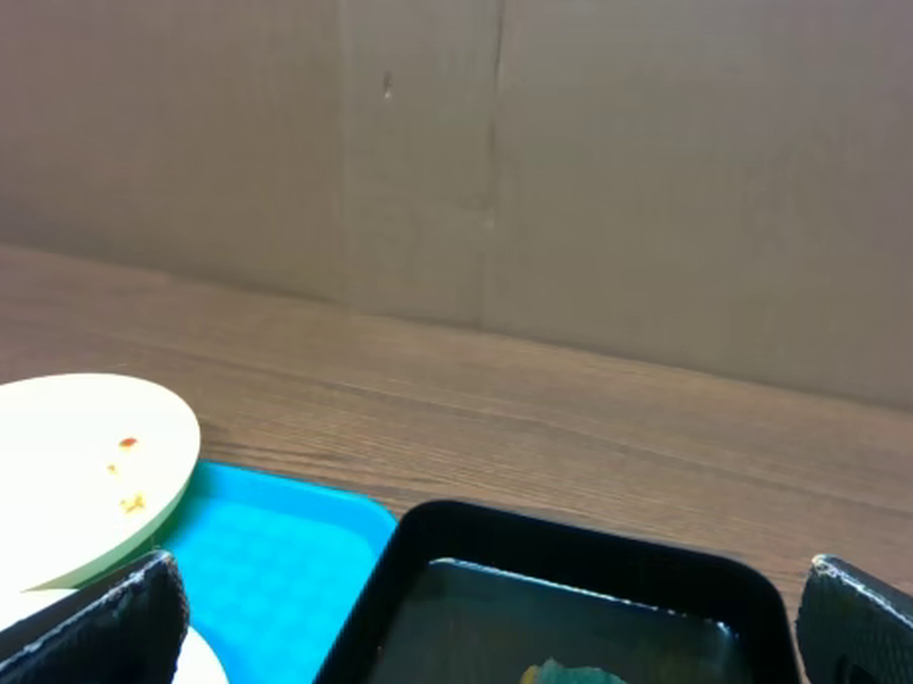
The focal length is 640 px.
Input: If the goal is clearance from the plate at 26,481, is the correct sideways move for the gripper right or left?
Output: right
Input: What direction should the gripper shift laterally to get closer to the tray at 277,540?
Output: left
